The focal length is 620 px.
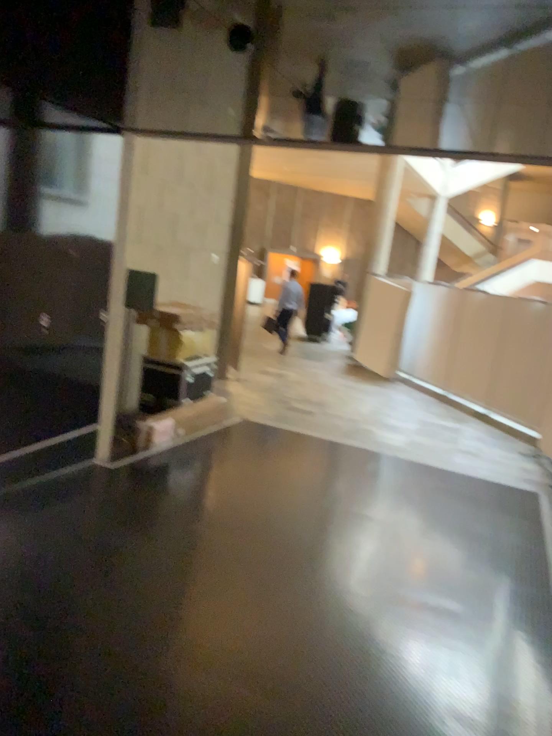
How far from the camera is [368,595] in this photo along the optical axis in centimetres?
374

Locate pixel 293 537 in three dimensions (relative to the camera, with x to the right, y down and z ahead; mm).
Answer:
(115, 1229, 4406)

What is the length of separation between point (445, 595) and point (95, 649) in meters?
2.15

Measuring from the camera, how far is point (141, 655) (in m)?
2.84

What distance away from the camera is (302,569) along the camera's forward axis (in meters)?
3.97

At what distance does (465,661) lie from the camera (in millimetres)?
3180

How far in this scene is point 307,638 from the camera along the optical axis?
3199mm

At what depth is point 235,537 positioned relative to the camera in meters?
4.27

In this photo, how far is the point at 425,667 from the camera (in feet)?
10.1

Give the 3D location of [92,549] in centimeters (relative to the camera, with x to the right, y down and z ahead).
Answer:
(-115, 114, 383)

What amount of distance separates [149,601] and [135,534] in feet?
2.76

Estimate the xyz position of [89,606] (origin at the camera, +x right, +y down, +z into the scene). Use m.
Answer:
(-0.97, 1.24, 3.18)

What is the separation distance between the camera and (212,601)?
342 centimetres

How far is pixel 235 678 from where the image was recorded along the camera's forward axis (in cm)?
279
